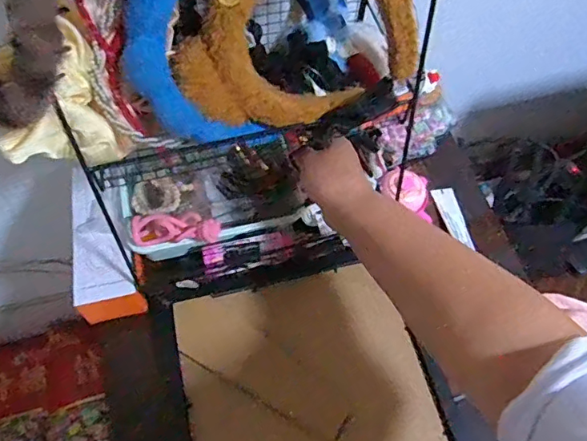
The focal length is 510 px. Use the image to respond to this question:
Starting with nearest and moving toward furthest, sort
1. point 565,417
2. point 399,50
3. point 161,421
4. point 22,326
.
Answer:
point 565,417, point 399,50, point 161,421, point 22,326

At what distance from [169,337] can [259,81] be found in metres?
0.290

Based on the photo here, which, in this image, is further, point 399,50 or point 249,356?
point 249,356

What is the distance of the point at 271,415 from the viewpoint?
52.6cm

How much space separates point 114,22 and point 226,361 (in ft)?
1.133

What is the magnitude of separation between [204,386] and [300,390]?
99 millimetres

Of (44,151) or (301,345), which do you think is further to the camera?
(301,345)

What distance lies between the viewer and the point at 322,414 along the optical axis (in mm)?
531

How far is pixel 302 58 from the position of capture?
0.417 metres

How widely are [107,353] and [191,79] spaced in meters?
0.307

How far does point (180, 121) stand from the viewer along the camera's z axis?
395mm

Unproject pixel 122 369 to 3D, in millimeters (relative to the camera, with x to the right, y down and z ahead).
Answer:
(-173, 148, 519)

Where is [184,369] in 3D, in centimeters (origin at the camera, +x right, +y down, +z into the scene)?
(-11.2, 15.0, 52.6)

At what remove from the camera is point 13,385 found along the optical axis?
1.108 metres

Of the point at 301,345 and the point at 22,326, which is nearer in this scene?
the point at 301,345

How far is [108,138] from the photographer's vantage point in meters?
0.372

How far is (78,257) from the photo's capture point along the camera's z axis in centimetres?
52.9

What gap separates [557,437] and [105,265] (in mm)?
422

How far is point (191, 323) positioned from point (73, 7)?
32.8cm

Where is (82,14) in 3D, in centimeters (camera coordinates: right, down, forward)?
(-14.8, -14.3, 34.2)

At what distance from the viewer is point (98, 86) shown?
1.210 ft

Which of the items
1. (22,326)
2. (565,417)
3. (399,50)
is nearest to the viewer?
(565,417)

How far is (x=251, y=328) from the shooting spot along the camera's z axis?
549 mm
